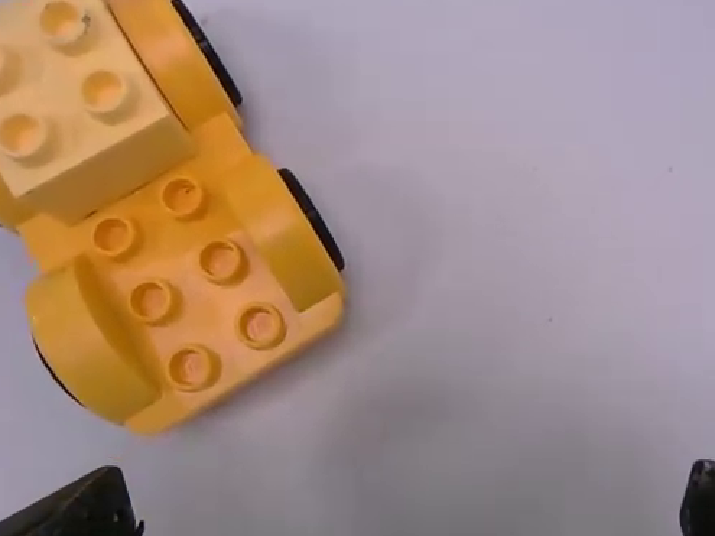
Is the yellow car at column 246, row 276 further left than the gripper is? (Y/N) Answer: Y.
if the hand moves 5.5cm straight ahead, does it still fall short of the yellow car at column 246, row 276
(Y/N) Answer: N.
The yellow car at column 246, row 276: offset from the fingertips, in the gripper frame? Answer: 3.3cm to the left, 2.4cm up, 3.6cm forward.
